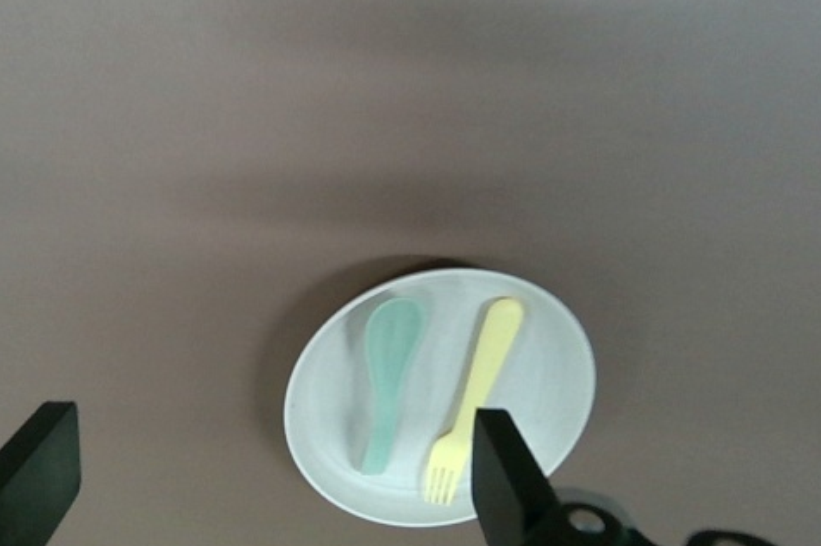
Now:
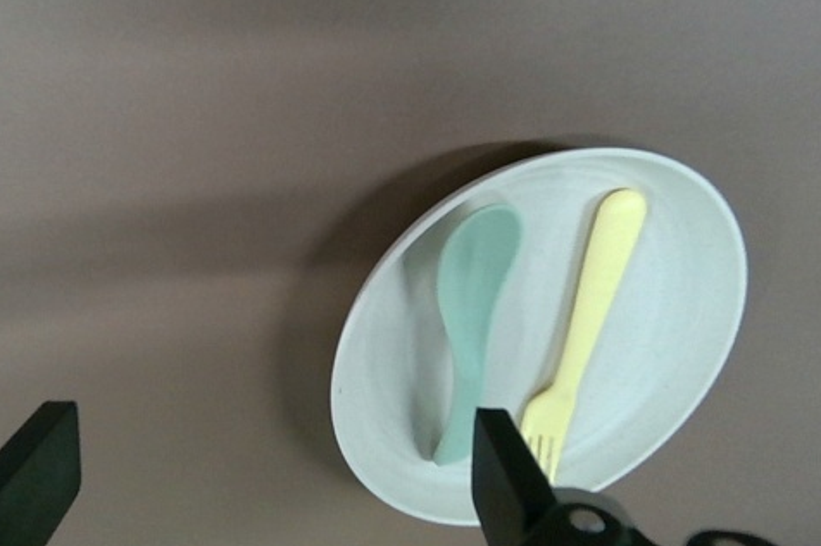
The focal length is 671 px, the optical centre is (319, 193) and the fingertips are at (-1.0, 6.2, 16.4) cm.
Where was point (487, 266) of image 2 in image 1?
[402, 337]
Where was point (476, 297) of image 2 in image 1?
[394, 357]
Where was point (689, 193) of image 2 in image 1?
[552, 310]
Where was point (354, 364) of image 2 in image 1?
[304, 389]
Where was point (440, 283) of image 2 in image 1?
[367, 343]
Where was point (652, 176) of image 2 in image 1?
[529, 294]
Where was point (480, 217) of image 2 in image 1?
[395, 303]
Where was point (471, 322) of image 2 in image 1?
[389, 376]
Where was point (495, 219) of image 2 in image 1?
[407, 306]
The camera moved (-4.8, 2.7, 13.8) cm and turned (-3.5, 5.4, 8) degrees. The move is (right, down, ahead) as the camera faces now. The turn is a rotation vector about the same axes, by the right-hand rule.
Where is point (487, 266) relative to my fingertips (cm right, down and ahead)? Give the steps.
Match in image 1: (402, 337)
Lens distortion: small
Corrected for the turn = (402, 337) rotated by (3.5, -5.4, -8) degrees = (354, 285)
Disparity in x = 354 - 487 = -133 px
Pixels from centre = 354 - 319 = 35 px
Depth = (focal length * move right - pixels from centre * move ahead) / disparity = (671 * (-4.8) - 35 * 13.8) / (-133) = (-3220.8 - 483) / (-133) = -3703.8 / (-133) = 27.8 cm
Right of the camera = (x - centre x) * depth / focal length = (487 - 319) * 27.8 / 671 = 7.0 cm
Down from the camera = (y - centre y) * depth / focal length = (266 - 193) * 27.8 / 671 = 3.0 cm
From the fingertips = (right, down, depth) - fingertips = (7.0, 3.0, 27.8) - (-1.0, 6.2, 16.4) = (8.0, -3.2, 11.4) cm
If I closed now, would that point be between the fingertips? no
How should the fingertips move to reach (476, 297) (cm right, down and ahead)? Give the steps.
Match in image 1: (394, 357)
Lens distortion: small
Corrected for the turn = (394, 357) rotated by (3.5, -5.4, -8) degrees = (349, 306)
Disparity in x = 349 - 476 = -127 px
Pixels from centre = 349 - 319 = 30 px
Depth = (focal length * move right - pixels from centre * move ahead) / disparity = (671 * (-4.8) - 30 * 13.8) / (-127) = (-3220.8 - 414) / (-127) = -3634.8 / (-127) = 28.6 cm
Right of the camera = (x - centre x) * depth / focal length = (476 - 319) * 28.6 / 671 = 6.7 cm
Down from the camera = (y - centre y) * depth / focal length = (297 - 193) * 28.6 / 671 = 4.4 cm
From the fingertips = (right, down, depth) - fingertips = (6.7, 4.4, 28.6) - (-1.0, 6.2, 16.4) = (7.7, -1.8, 12.2) cm
If I closed now, would that point be between the fingertips? no
